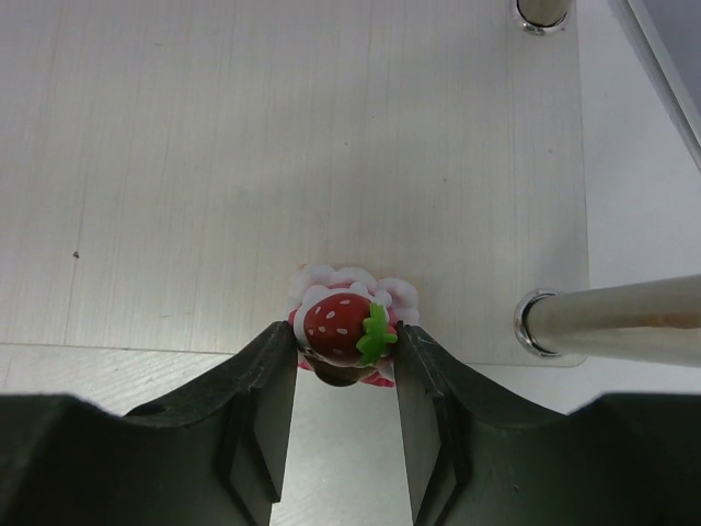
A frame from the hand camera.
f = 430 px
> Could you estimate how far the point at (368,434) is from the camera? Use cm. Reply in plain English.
The camera is separated from the point at (368,434) by 24.5 cm.
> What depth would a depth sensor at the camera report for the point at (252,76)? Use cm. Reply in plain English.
The depth of the point at (252,76) is 20.7 cm.
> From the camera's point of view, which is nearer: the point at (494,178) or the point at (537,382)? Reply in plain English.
Out of the point at (494,178) and the point at (537,382), closest to the camera is the point at (494,178).
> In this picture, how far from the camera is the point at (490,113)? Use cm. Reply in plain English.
In camera coordinates, the point at (490,113) has a depth of 21.0 cm.
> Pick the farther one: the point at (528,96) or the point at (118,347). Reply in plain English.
Of the point at (528,96) and the point at (118,347), the one sitting further away is the point at (528,96).
